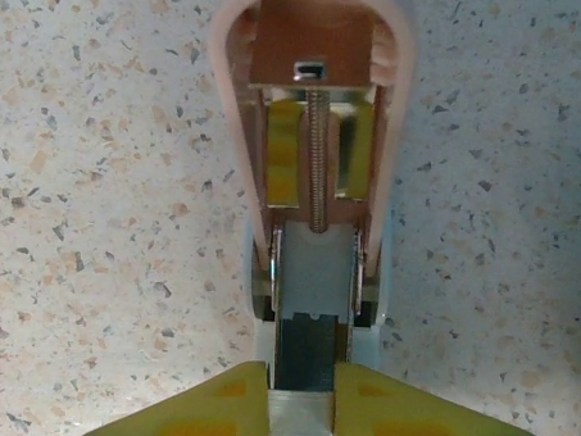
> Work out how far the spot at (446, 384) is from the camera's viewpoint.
about 116 mm
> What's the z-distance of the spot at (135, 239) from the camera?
about 120 mm
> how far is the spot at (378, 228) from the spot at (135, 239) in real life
about 64 mm
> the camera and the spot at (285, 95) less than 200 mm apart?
yes
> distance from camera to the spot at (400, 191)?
about 113 mm
